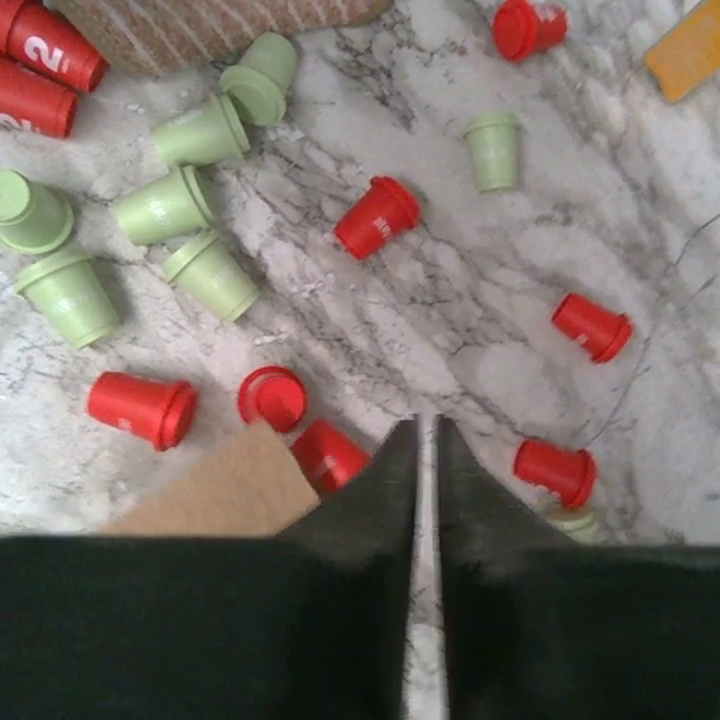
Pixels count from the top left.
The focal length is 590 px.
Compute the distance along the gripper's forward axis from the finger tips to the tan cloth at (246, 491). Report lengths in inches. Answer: 1.7 in
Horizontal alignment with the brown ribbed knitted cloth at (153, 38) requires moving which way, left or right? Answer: left
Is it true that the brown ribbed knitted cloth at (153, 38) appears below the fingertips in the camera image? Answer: no
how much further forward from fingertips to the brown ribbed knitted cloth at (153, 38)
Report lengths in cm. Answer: 23.6 cm
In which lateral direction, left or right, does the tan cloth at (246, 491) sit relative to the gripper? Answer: left
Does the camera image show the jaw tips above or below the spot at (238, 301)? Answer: below
